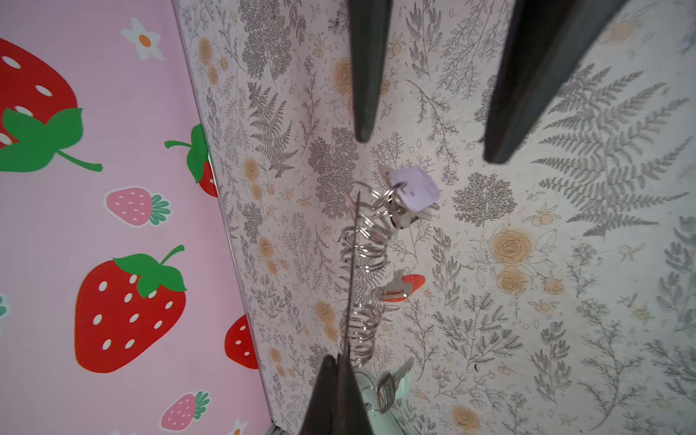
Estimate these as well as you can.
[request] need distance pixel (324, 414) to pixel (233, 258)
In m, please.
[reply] about 0.575 meters
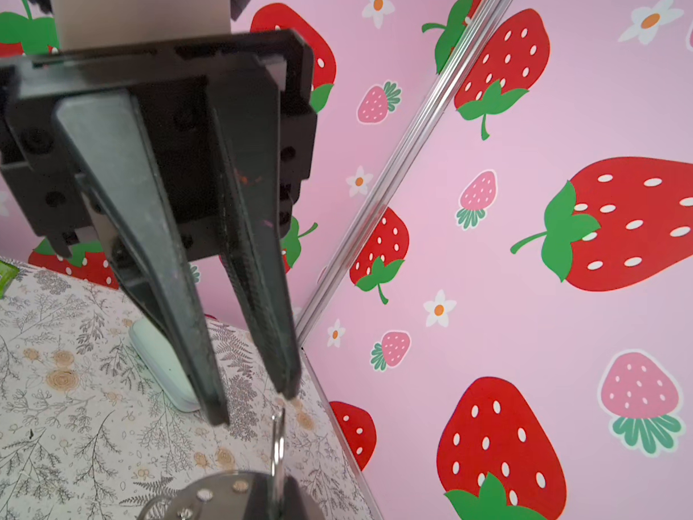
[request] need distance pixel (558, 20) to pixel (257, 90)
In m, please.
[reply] about 0.779 meters
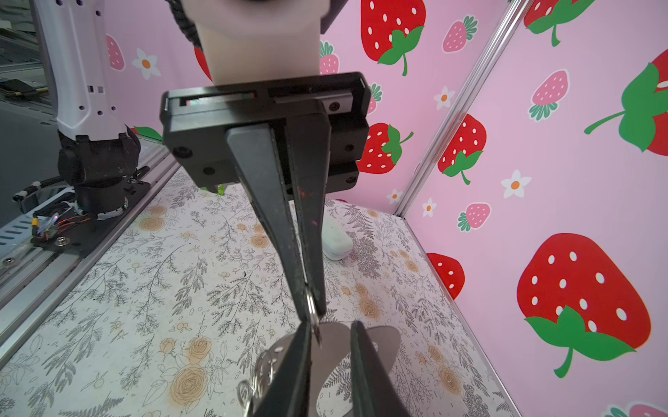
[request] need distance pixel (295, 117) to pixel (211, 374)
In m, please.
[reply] about 0.340 meters
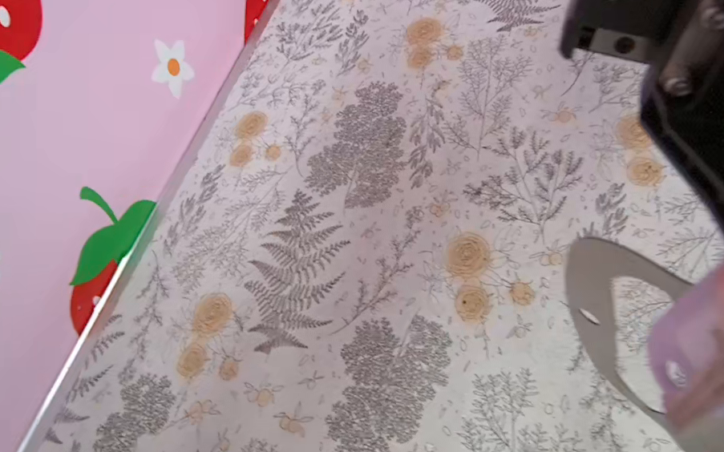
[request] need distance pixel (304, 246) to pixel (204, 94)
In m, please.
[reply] about 0.282 meters
